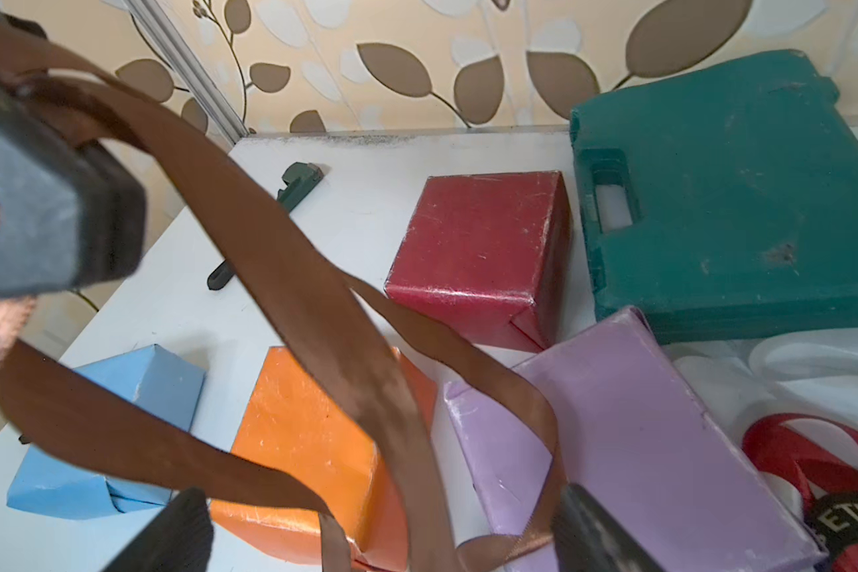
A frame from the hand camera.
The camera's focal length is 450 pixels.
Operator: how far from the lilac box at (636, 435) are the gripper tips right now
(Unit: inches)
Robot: 8.4
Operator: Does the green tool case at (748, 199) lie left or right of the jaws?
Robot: right
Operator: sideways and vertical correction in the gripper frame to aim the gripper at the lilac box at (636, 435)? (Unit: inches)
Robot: 5.6 right and 4.1 down
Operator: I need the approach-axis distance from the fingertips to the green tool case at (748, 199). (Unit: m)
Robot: 0.248
